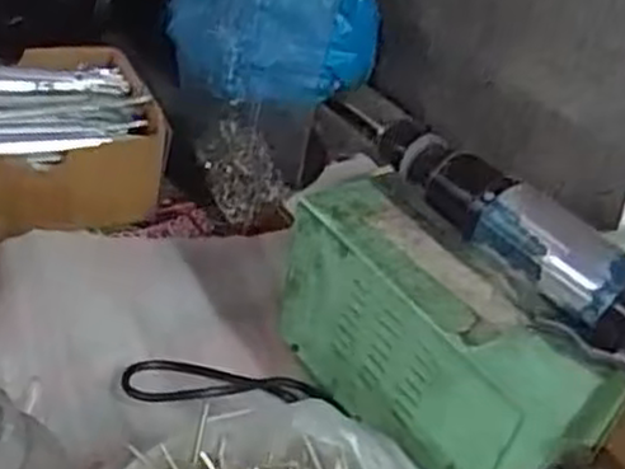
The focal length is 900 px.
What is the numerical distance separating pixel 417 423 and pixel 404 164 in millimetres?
134

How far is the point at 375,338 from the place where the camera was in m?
0.456

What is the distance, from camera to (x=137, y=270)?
53.5cm

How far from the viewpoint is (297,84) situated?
0.676 metres

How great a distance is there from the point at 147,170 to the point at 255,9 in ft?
0.438

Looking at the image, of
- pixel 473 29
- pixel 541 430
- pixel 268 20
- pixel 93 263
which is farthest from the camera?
pixel 473 29

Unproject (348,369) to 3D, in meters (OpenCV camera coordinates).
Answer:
(0.016, 0.069, 0.479)

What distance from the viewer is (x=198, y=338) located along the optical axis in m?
0.511

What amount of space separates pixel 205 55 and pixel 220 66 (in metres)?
0.014

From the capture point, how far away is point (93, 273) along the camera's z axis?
20.59 inches

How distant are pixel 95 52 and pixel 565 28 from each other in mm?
329

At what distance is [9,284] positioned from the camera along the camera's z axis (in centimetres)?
49.5

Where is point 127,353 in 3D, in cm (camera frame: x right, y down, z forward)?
(-10.2, 6.6, 48.7)

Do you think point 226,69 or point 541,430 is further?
point 226,69

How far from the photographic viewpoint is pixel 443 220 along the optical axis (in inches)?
18.68

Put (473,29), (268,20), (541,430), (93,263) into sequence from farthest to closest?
1. (473,29)
2. (268,20)
3. (93,263)
4. (541,430)

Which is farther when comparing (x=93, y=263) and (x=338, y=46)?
(x=338, y=46)

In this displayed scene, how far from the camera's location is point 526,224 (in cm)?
43.6

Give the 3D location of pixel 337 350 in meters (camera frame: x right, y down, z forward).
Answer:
(0.011, 0.060, 0.482)

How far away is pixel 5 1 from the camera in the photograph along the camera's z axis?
0.695 meters

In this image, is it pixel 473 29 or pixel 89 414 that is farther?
pixel 473 29

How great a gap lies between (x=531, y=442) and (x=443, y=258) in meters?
0.092

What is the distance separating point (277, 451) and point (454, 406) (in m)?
0.083
